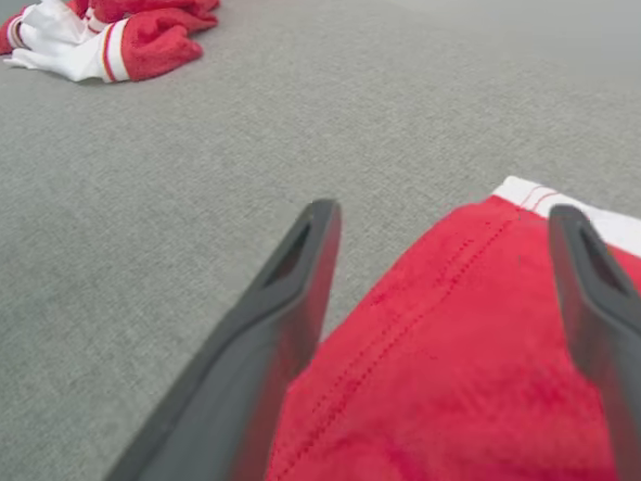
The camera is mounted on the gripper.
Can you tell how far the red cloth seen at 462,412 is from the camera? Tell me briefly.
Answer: Close to 12.2 centimetres.
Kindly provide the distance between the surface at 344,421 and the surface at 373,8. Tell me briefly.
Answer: Around 39.5 centimetres, point to point.
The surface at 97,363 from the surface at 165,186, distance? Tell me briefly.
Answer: ~9.6 centimetres
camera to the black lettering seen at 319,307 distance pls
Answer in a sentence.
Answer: I don't see any black lettering in this image.
